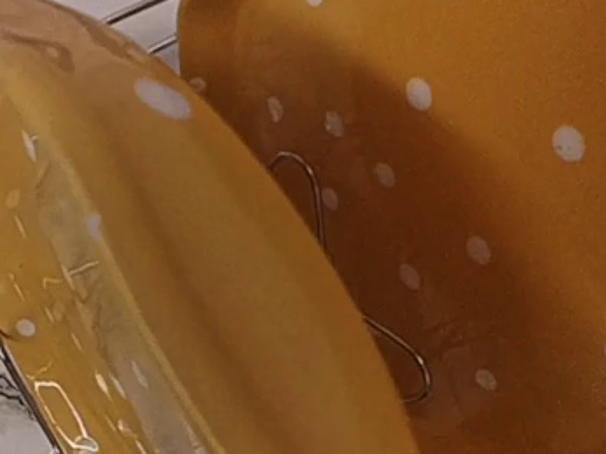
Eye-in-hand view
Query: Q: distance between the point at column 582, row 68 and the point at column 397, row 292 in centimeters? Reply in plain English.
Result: The point at column 582, row 68 and the point at column 397, row 292 sit about 9.3 cm from each other.
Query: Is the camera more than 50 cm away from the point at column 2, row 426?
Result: No
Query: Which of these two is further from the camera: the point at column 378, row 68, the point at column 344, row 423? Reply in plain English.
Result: Looking at the point at column 378, row 68 and the point at column 344, row 423, the one further back is the point at column 378, row 68.
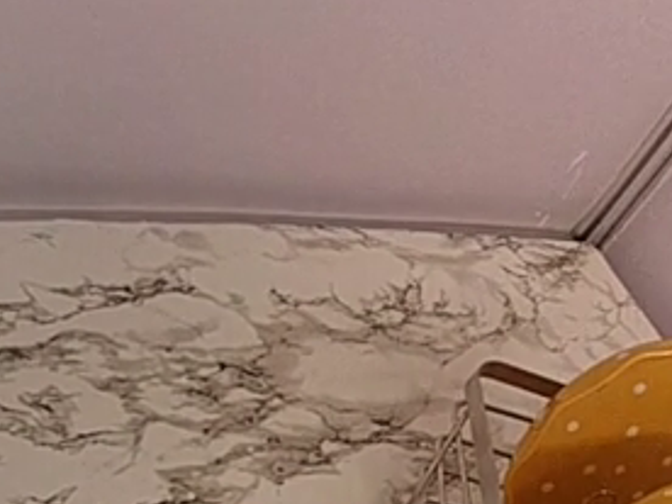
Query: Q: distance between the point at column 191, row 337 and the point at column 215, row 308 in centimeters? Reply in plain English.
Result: The point at column 191, row 337 and the point at column 215, row 308 sit about 3.6 cm from each other.
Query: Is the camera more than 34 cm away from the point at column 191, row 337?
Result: Yes
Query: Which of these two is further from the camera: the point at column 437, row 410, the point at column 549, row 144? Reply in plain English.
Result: Looking at the point at column 437, row 410 and the point at column 549, row 144, the one further back is the point at column 549, row 144.
